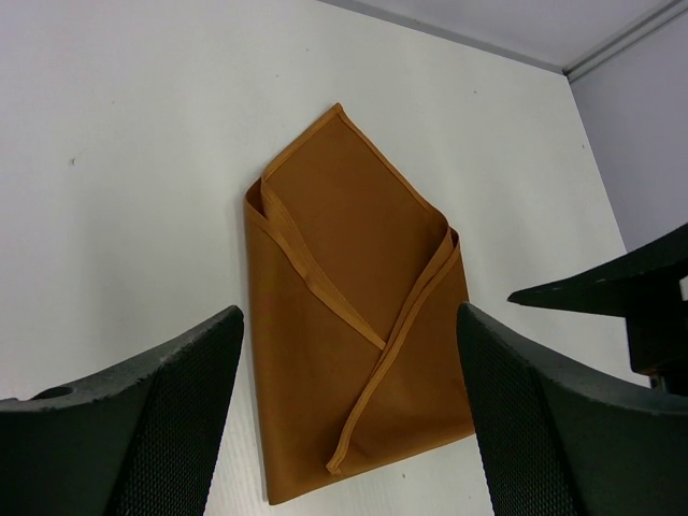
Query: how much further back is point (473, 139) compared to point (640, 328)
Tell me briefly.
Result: The depth gap between point (640, 328) and the farther point (473, 139) is 290 millimeters.
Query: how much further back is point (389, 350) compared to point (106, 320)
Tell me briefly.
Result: The depth gap between point (106, 320) and the farther point (389, 350) is 111 millimeters.
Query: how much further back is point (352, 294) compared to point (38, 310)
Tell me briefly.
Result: The depth gap between point (38, 310) and the farther point (352, 294) is 127 millimeters.
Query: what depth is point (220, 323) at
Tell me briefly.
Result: The depth of point (220, 323) is 128 millimeters.
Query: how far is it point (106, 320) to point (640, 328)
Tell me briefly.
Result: Measured in 3D, the distance from point (106, 320) to point (640, 328) is 344 millimeters.
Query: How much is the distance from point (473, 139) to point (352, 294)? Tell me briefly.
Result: Measured in 3D, the distance from point (473, 139) to point (352, 294) is 302 millimeters.
